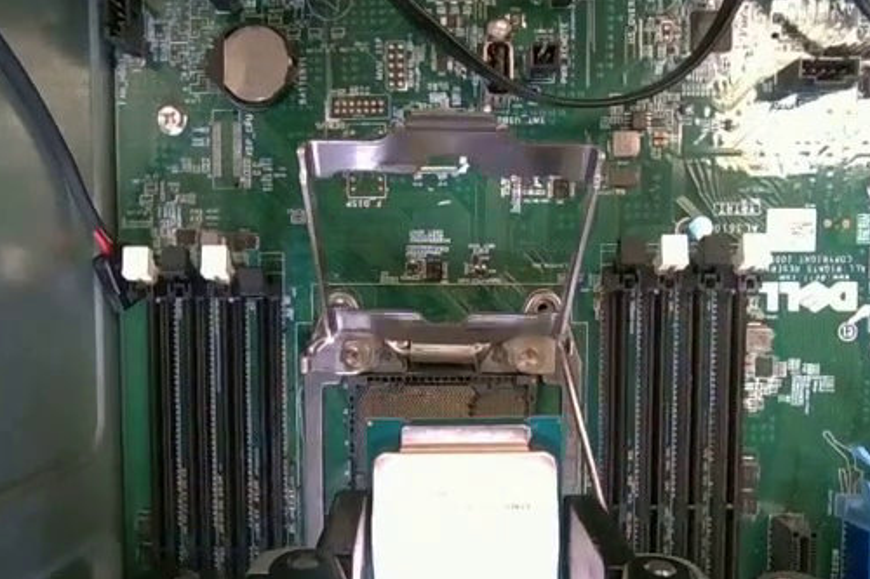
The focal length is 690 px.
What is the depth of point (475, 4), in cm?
18.7
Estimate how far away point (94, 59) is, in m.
0.186
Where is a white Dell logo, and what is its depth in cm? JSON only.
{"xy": [839, 294], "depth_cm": 18.6}
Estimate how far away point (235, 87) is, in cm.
18.5
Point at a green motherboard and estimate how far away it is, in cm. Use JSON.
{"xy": [839, 171], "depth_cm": 18.5}
